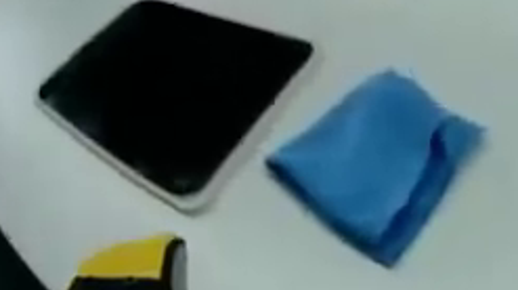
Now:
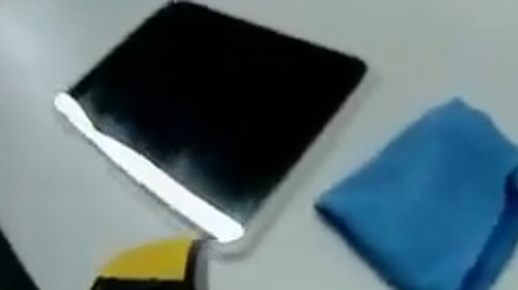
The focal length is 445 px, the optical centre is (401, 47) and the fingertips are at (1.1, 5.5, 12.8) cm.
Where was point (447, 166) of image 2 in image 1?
[380, 126]
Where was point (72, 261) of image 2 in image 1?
[46, 227]
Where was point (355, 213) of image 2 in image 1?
[300, 167]
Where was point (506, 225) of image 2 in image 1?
[432, 173]
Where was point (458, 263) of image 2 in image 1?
[388, 205]
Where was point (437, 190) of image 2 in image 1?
[371, 146]
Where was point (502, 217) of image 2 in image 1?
[427, 166]
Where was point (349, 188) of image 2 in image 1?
[295, 147]
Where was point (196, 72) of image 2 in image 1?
[162, 59]
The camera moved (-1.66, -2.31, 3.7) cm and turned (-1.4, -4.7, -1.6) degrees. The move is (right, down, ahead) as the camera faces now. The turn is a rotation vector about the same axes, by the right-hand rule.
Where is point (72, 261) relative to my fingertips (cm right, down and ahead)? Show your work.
Match in image 1: (46, 227)
Lens distortion: too large to triangulate
Depth ≈ 19.2 cm
Right of the camera ≈ -20.1 cm
Down from the camera ≈ 13.1 cm
From the fingertips = (right, down, depth) - fingertips = (-20.1, 13.1, 19.2) - (1.1, 5.5, 12.8) = (-21.2, 7.6, 6.4) cm
Would closing now pinch that exact spot? no
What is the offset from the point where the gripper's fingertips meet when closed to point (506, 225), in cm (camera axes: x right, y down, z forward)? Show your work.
Match in image 1: (432, 173)
Lens distortion: too large to triangulate
Depth ≈ 20.3 cm
Right of the camera ≈ 5.2 cm
Down from the camera ≈ 8.8 cm
From the fingertips = (right, down, depth) - fingertips = (5.2, 8.8, 20.3) - (1.1, 5.5, 12.8) = (4.1, 3.3, 7.5) cm
Would closing now pinch that exact spot? no
